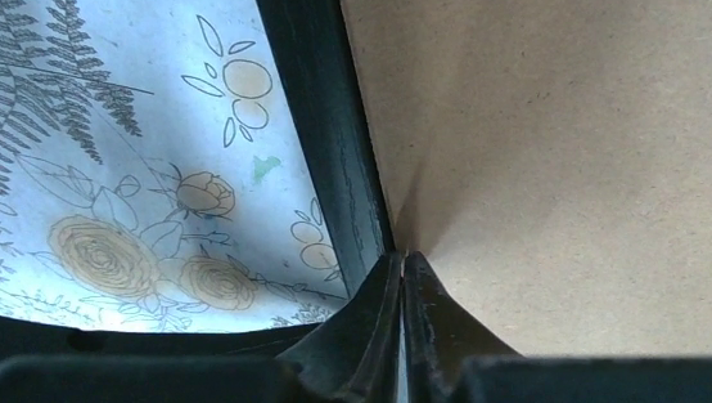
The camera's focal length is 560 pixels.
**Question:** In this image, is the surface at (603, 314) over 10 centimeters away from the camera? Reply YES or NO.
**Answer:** YES.

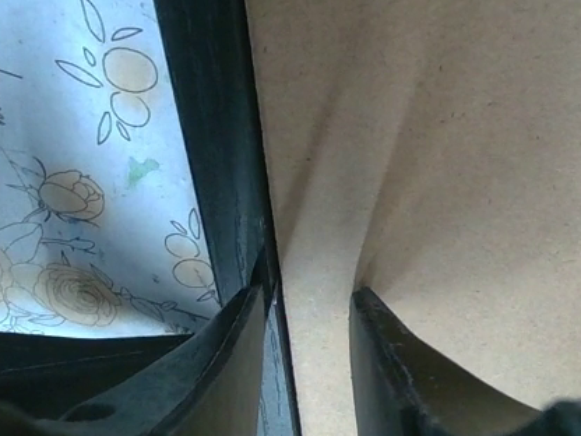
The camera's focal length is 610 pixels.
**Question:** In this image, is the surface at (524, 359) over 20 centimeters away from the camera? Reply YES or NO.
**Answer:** NO.

